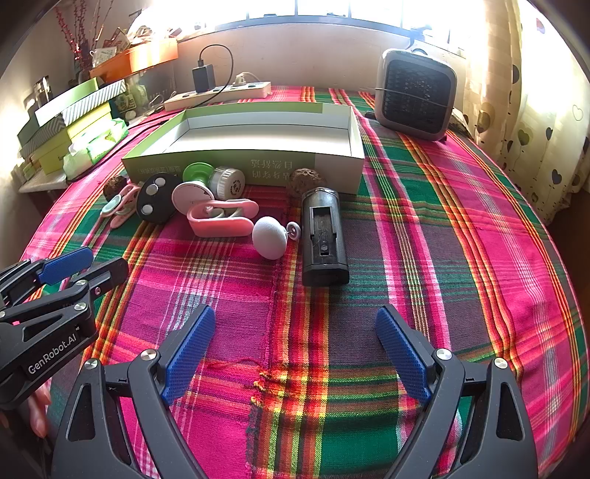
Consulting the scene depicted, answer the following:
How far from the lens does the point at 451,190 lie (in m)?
0.19

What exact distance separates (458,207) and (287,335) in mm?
193

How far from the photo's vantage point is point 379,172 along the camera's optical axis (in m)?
0.20

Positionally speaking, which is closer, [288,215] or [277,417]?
[277,417]

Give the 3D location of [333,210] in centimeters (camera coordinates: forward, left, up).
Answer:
(13.5, -2.4, 2.2)

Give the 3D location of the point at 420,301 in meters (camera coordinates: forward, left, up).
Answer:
(0.119, -0.077, -0.033)

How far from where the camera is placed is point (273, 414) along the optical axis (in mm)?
84

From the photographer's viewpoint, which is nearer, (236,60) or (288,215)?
(288,215)

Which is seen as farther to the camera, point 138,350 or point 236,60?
point 236,60

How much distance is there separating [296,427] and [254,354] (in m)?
0.04

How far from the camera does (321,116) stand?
0.26 m

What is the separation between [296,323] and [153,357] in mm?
73

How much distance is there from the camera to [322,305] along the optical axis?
121mm

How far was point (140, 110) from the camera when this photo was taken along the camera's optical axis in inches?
17.26

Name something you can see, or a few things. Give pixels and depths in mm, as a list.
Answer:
- black remote-like case (323,236): 126 mm
- grey heater (417,100): 226 mm
- pink clamp (221,219): 140 mm
- green-and-white holder (197,172): 161 mm
- white ball (269,238): 130 mm
- empty green box (332,162): 159 mm

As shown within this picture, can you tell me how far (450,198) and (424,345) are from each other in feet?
0.58

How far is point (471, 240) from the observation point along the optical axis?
149 mm

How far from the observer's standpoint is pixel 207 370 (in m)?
0.10
